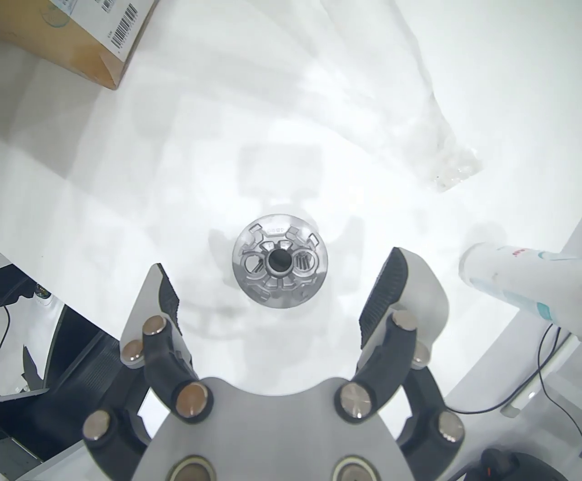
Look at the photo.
Next, the distance between the surface at (143, 277) and the surface at (225, 87).
Answer: 18.1 cm
Next, the distance between the surface at (308, 73) and the surface at (146, 116).
Answer: 13.8 cm
Next, the distance between the surface at (128, 390) and the surface at (468, 226).
Answer: 23.2 cm
How much extra distance from the camera does the surface at (143, 277) have compared with the surface at (146, 116)?
Answer: 2.7 cm
